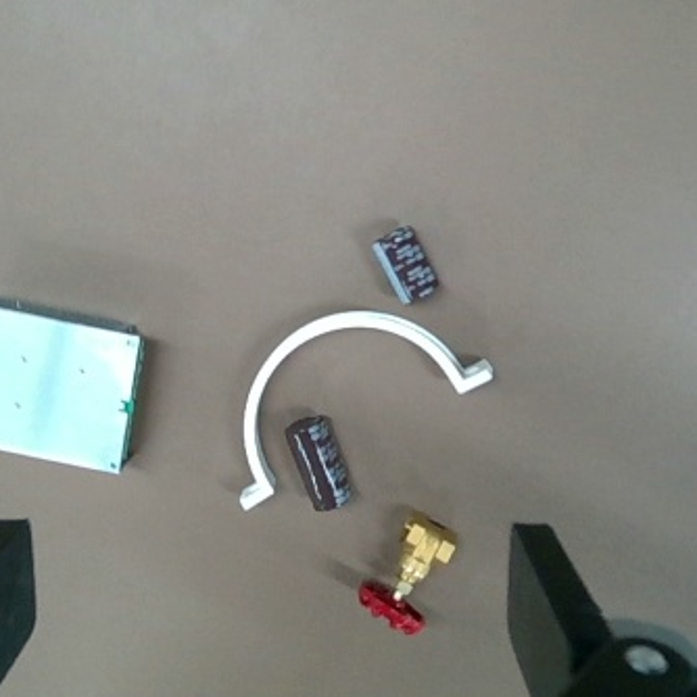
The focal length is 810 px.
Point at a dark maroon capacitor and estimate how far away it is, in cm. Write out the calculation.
Location: (322, 466)
Endpoints: (304, 420), (337, 508)
Size in pixels = sqrt((337 - 304)^2 + (508 - 420)^2) = 94 px
Actual size ≈ 6.6 cm
Distance = focal length * actual size / size in pixels = 810 * 6.6 / 94 = 56.9 cm
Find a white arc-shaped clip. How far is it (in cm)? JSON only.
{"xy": [474, 376], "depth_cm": 55.0}
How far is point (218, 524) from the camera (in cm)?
59.9
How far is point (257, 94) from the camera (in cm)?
56.5
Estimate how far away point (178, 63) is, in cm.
56.6
